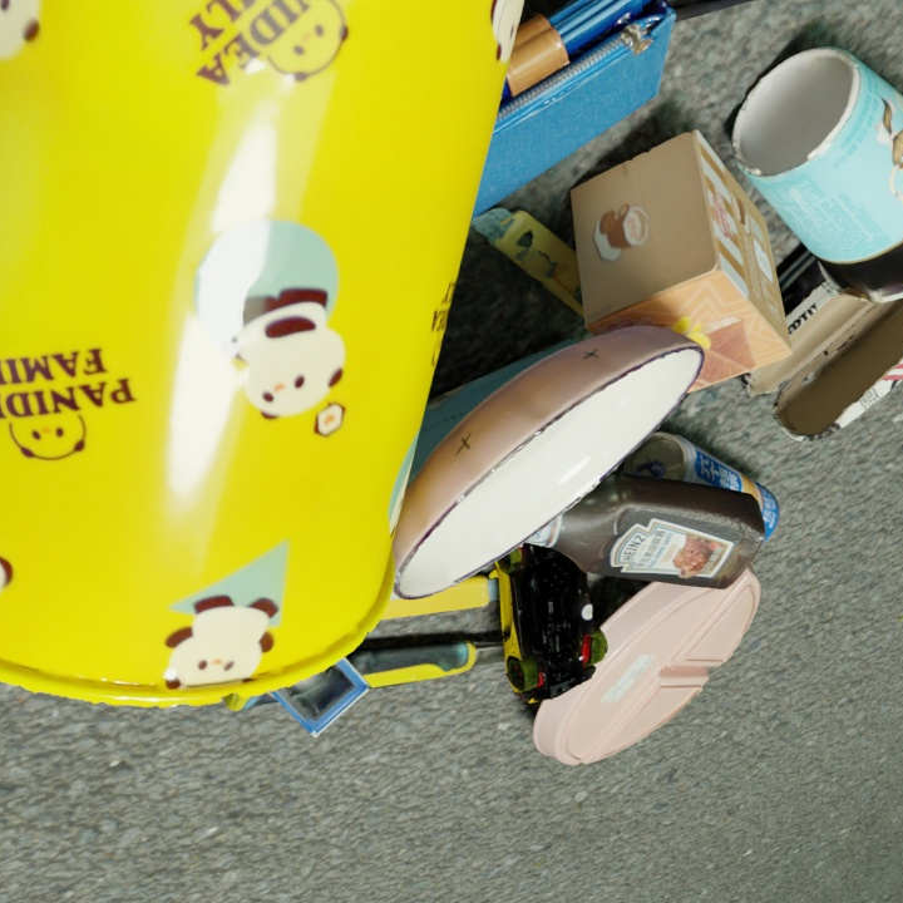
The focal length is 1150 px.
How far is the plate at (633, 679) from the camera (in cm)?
92.1
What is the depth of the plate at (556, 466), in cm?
57.1
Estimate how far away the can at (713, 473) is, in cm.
81.2
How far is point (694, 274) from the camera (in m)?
0.58
